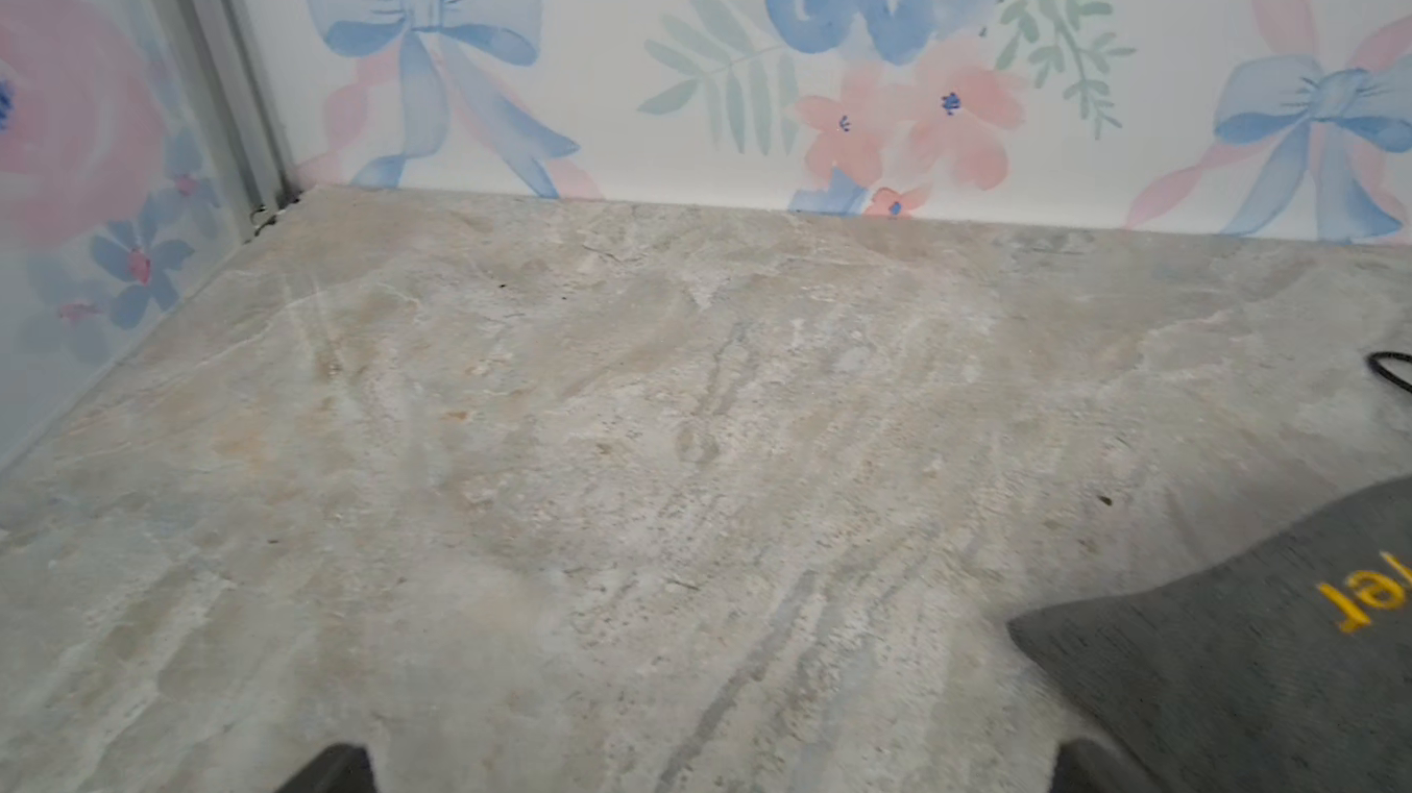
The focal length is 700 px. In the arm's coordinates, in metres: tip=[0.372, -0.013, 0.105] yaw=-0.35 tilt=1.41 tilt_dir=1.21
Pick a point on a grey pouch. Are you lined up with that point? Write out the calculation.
Grey pouch: pixel (1408, 765)
Spot straight below the gripper: below the picture
Offset right in the picture ≈ 0.140 m
Offset up in the picture ≈ 0.022 m
Picture right, in the arm's axes = (cos(yaw), sin(yaw)) = (cos(-0.35), sin(-0.35)) = (0.939, -0.343)
Picture up, in the arm's axes = (-sin(yaw), cos(yaw)) = (0.343, 0.939)
Move = offset right × picture right + offset up × picture up = 0.140 × (0.939, -0.343) + 0.022 × (0.343, 0.939) = (0.139, -0.027) m
New position = tip + move = (0.372, -0.013) + (0.139, -0.027) = (0.511, -0.040) m
Distance to move = √(0.139² + (-0.027)²) = 0.142 m
Lined up (within 0.02 m)? 0.142 ≥ 0.02, so no
